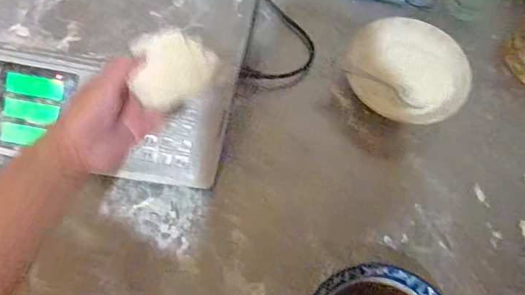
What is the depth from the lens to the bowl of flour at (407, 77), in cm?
63.6
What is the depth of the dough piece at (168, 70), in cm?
39.2
